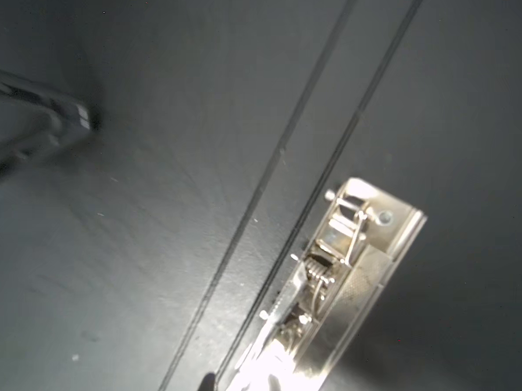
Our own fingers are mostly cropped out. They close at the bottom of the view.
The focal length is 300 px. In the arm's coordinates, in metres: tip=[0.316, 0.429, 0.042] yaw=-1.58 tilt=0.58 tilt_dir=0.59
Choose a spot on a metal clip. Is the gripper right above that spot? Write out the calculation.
Metal clip: pixel (369, 227)
Spot straight below the gripper: (260, 356)
Offset right in the picture ≈ 0.040 m
Offset up in the picture ≈ 0.048 m
Picture right, in the arm's axes = (cos(yaw), sin(yaw)) = (cos(-1.58), sin(-1.58)) = (-0.009, -1.000)
Picture up, in the arm's axes = (-sin(yaw), cos(yaw)) = (1.000, -0.009)
Move = offset right · picture right + offset up · picture up = 0.040 · (-0.009, -1.000) + 0.048 · (1.000, -0.009) = (0.048, -0.040) m
Goal = tip + move = (0.316, 0.429) + (0.048, -0.040) = (0.364, 0.389) m
Length of the move = √(0.048² + (-0.040)²) = 0.062 m
Lined up (within 0.02 m)? 0.062 ≥ 0.02, so no
